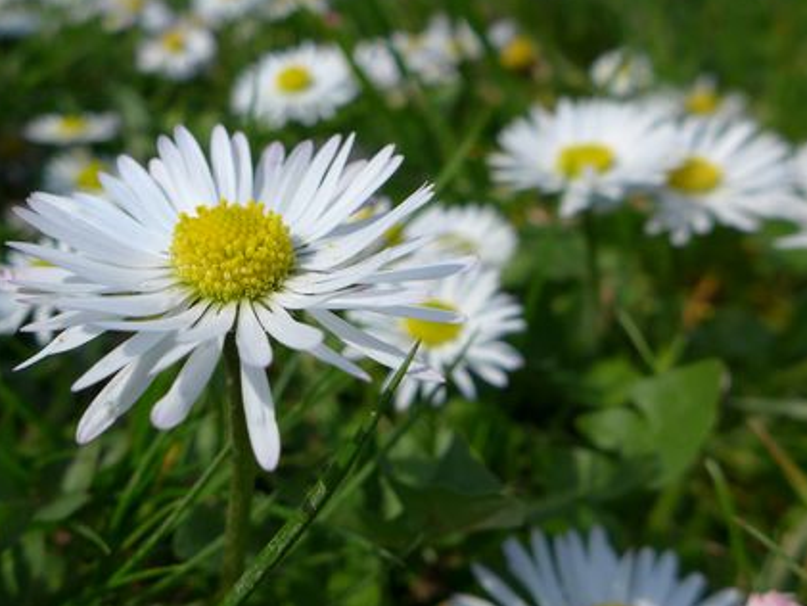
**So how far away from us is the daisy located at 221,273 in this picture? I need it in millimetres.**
About 87 millimeters.

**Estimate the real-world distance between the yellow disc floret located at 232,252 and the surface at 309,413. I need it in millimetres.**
About 30 millimeters.

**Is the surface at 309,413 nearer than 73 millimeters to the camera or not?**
Nope.

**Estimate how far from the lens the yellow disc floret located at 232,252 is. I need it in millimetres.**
About 88 millimeters.

